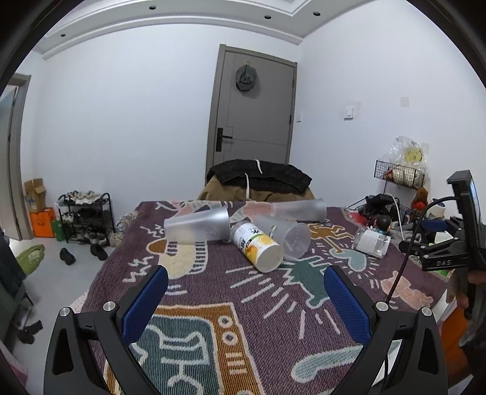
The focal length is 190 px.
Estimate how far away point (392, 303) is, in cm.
24.8
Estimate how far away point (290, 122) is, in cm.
184.0
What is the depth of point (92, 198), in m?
1.331
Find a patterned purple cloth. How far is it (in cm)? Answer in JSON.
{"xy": [213, 292], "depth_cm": 28.8}
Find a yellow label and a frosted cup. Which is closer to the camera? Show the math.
Yellow label: at (258, 248), depth ≈ 34.0 cm
Frosted cup: at (197, 226), depth ≈ 41.6 cm
Depths: 34.0 < 41.6
Closer to the camera: yellow label
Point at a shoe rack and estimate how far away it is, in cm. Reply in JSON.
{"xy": [85, 216], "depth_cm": 136.2}
